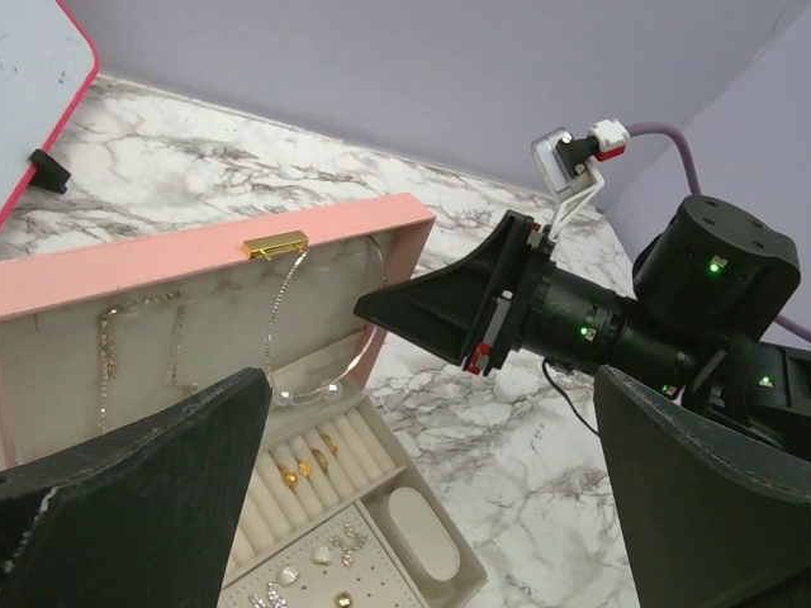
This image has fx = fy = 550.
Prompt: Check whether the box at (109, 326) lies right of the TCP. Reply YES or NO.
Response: NO

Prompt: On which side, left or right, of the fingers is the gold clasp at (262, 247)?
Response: Left

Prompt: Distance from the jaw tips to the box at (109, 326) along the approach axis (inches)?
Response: 2.7 inches

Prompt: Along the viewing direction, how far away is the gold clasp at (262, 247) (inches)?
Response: 9.9 inches

